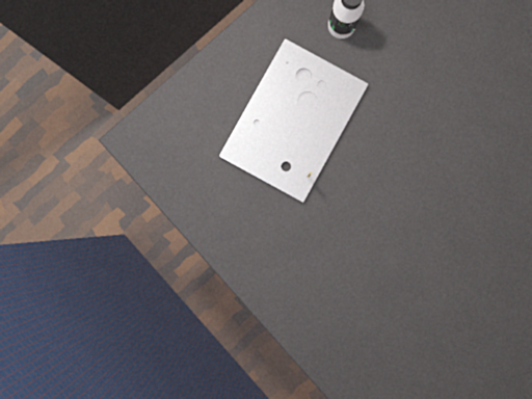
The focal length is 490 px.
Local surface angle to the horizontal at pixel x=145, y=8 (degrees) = 90°
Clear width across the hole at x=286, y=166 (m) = 0.017 m
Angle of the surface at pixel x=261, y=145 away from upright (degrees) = 90°
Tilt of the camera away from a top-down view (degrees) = 3°
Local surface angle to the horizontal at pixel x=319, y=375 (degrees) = 0°
